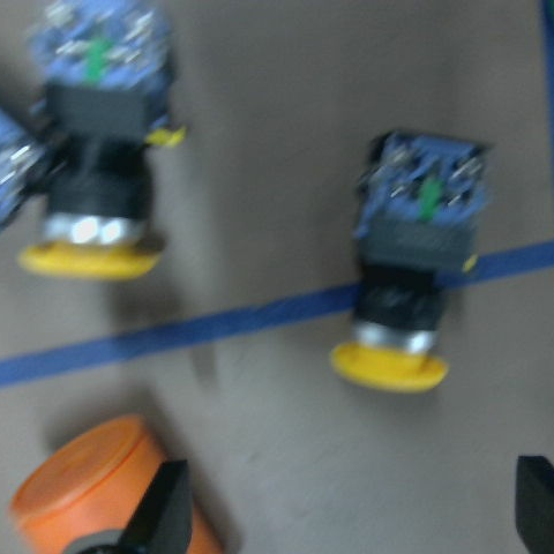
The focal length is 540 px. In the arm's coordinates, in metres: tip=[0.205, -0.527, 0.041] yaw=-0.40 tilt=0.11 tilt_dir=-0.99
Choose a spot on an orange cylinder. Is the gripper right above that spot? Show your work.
Orange cylinder: pixel (87, 491)
Where the gripper would land: (328, 407)
Offset right in the picture: about -0.079 m
Offset up in the picture: about -0.005 m
Picture right, in the arm's axes = (cos(yaw), sin(yaw)) = (cos(-0.40), sin(-0.40)) = (0.921, -0.389)
Picture up, in the arm's axes = (-sin(yaw), cos(yaw)) = (0.389, 0.921)
Move = offset right * picture right + offset up * picture up = -0.079 * (0.921, -0.389) + (-0.005) * (0.389, 0.921) = (-0.075, 0.026) m
Target = tip + move = (0.205, -0.527) + (-0.075, 0.026) = (0.130, -0.501) m
Distance to move = sqrt((-0.075)^2 + 0.026^2) = 0.079 m
Lined up (within 0.02 m)? 0.079 >= 0.02, so no
